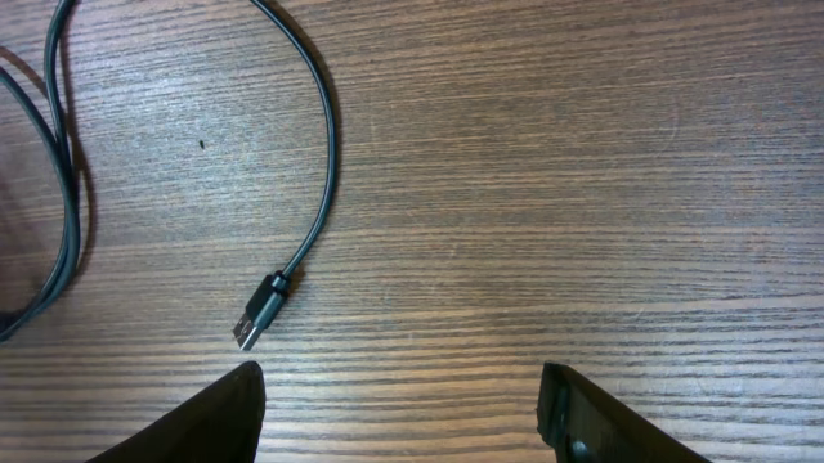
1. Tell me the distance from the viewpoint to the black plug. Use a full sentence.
From the lens, the black plug is about 16.7 centimeters away.
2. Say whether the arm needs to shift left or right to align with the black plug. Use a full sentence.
With the gripper as reference, the black plug sits to the left.
